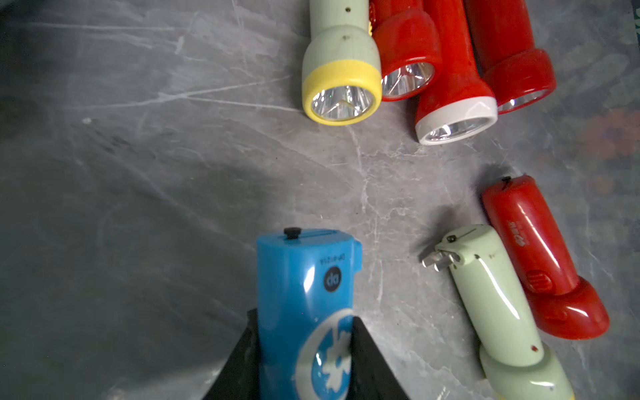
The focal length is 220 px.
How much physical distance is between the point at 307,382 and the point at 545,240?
208mm

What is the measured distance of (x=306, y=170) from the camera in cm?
14.3

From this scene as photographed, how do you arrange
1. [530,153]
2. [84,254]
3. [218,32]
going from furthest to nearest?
[530,153]
[218,32]
[84,254]

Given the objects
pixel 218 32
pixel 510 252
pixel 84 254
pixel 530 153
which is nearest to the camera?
pixel 84 254

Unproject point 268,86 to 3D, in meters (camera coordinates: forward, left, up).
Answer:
(0.140, 0.025, 0.067)

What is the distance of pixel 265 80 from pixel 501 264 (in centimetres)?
19.1

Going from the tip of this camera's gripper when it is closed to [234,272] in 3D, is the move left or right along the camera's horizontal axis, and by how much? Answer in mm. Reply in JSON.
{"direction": "left", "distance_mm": 41}

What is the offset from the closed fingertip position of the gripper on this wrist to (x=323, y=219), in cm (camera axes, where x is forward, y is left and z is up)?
(4.9, -0.9, 3.9)

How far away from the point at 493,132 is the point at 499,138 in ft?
0.034

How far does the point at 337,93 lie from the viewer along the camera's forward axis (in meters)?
0.130

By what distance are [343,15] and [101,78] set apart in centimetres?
12.6

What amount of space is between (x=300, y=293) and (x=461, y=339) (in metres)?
0.182

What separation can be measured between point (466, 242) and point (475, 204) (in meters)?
0.061

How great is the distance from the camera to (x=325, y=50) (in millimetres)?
113

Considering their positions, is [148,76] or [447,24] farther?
[447,24]

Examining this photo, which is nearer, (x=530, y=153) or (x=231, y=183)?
(x=231, y=183)

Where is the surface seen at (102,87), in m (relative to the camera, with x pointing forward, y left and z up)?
(0.110, 0.102, 0.052)

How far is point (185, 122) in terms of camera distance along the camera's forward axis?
0.399 feet

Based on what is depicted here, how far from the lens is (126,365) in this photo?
103 millimetres

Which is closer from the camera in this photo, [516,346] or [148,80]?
[148,80]

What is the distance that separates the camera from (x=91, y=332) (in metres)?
0.100

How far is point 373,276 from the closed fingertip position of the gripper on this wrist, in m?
0.073

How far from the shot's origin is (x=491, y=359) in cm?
16.4

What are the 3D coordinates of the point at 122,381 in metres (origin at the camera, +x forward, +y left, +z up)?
(0.102, 0.085, -0.077)

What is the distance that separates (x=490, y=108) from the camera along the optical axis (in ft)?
0.468

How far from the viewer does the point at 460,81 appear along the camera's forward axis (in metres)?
0.144

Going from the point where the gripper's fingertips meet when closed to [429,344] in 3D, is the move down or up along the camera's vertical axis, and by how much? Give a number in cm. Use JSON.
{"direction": "down", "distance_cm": 4.8}
